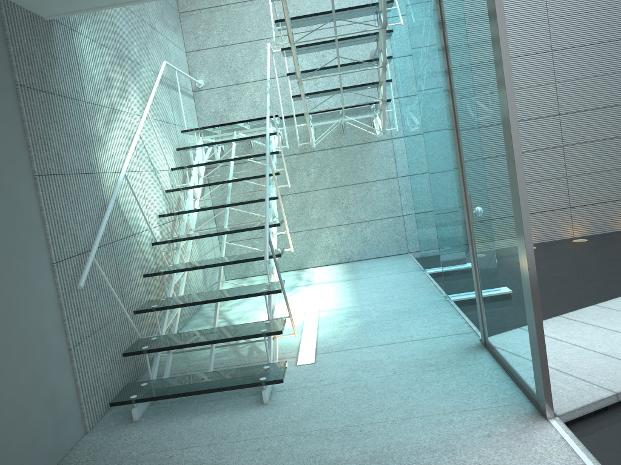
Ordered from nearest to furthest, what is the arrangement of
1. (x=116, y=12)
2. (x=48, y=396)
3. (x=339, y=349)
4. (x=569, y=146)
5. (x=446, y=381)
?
(x=48, y=396)
(x=446, y=381)
(x=339, y=349)
(x=116, y=12)
(x=569, y=146)

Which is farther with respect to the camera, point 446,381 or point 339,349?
point 339,349

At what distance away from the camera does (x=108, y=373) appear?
280 centimetres

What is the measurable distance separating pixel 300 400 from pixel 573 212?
404cm

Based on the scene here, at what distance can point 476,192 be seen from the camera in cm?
250

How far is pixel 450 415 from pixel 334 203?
11.9 feet

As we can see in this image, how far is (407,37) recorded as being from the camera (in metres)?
3.72

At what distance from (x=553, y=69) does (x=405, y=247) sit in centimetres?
227

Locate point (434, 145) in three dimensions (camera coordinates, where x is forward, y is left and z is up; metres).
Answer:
(3.35, -0.77, 0.43)

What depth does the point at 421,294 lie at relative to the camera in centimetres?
397

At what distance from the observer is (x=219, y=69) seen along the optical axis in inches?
218

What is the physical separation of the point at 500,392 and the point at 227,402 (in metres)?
1.26

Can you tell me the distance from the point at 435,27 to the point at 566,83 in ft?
10.1

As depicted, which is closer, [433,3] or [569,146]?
[433,3]

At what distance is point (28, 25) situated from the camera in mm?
2526

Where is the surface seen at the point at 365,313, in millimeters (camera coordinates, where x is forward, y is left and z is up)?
(3706, -383, -691)

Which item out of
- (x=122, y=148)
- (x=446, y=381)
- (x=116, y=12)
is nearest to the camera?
(x=446, y=381)

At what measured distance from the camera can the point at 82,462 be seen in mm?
2219

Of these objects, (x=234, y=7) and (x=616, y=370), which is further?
(x=234, y=7)

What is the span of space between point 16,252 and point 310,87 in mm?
3834

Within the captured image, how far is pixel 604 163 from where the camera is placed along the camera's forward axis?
533 cm

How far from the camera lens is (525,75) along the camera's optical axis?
527cm

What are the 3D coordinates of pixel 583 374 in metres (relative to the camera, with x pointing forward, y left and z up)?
(2.29, -1.17, -0.69)
